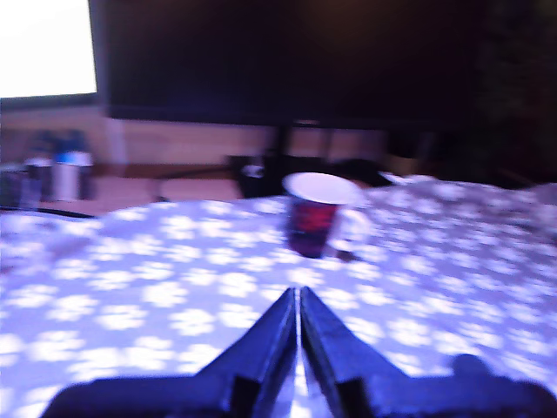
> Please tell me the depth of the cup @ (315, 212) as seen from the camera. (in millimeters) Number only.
431
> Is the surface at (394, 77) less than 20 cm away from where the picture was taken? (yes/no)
No
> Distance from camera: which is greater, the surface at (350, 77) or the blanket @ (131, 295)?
surface at (350, 77)
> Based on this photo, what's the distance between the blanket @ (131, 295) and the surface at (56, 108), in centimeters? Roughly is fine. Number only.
26
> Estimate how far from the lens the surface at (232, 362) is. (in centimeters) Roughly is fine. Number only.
8
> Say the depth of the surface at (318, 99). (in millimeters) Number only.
560
